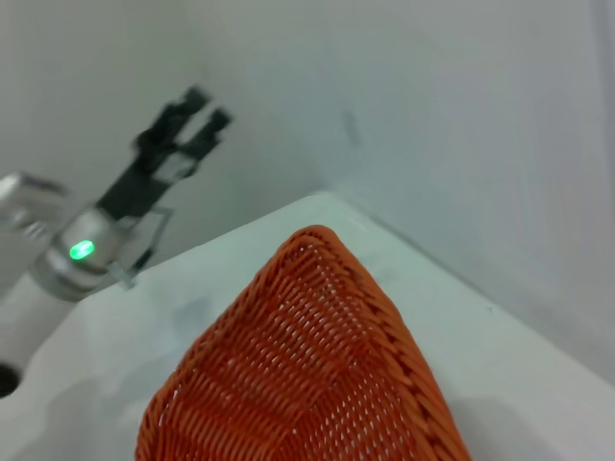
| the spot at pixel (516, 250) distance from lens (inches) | 19.0 |
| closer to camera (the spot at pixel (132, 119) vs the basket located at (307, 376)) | basket located at (307, 376) |
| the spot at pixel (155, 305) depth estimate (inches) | 29.8 |
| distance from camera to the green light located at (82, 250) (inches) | 19.2 |
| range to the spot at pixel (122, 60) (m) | 0.941 |
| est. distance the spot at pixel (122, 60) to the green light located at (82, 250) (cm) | 55.0 |
